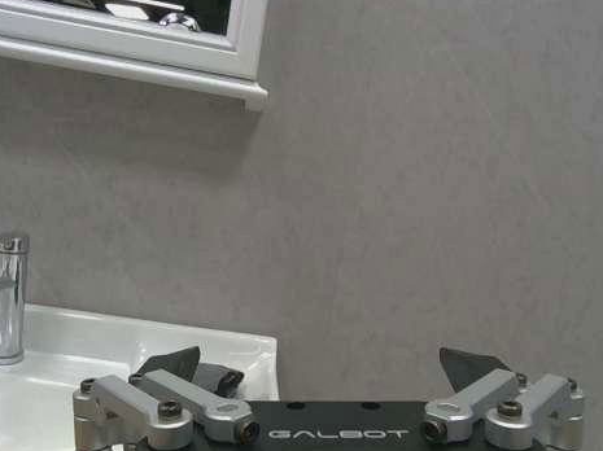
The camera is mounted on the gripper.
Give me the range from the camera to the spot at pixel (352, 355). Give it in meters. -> Around 0.862 meters
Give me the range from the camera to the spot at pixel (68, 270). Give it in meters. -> Around 0.796 meters
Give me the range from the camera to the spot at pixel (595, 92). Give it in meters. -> Around 0.853 meters
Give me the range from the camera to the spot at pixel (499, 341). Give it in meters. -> Around 0.879 meters
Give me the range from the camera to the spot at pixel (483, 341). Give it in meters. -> Around 0.876 meters
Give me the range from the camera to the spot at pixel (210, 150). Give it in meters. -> Around 0.804 meters
